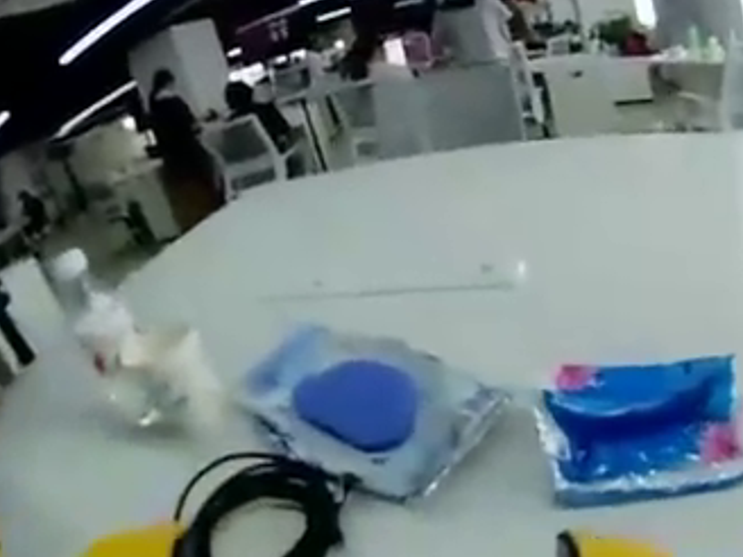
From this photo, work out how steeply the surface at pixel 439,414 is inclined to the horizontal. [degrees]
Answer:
20 deg
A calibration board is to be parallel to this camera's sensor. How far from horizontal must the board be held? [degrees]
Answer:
65 deg
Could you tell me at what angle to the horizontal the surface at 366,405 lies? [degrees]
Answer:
4 deg
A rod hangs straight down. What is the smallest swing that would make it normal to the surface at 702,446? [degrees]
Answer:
10 deg
